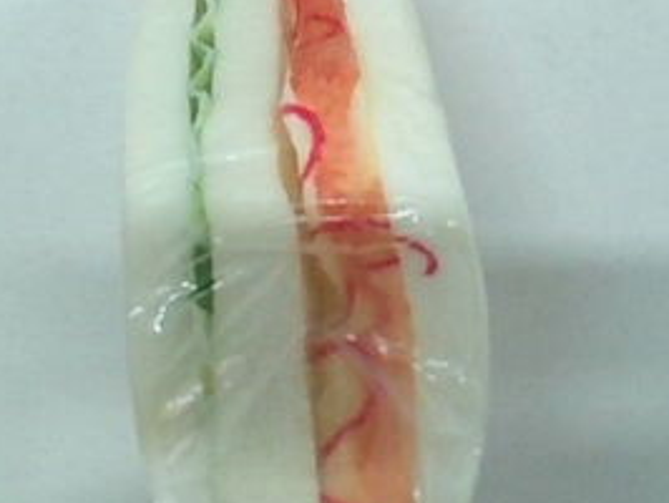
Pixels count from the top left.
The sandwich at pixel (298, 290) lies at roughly 0.132 meters from the camera.
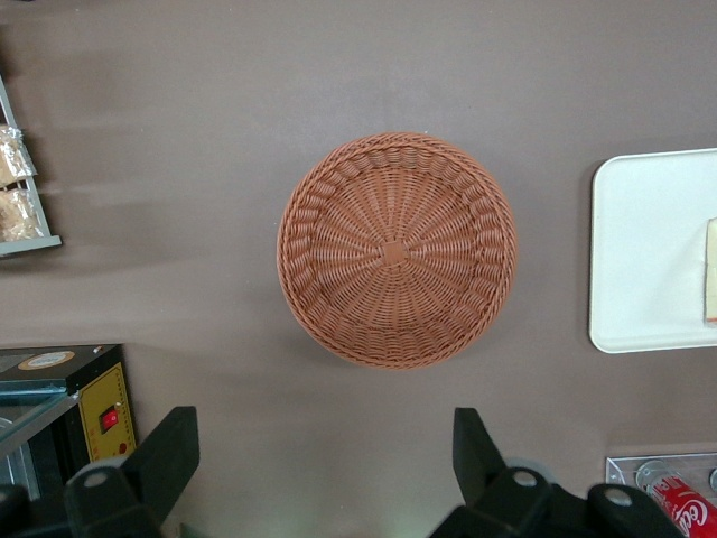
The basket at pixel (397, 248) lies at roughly 0.572 meters from the camera.
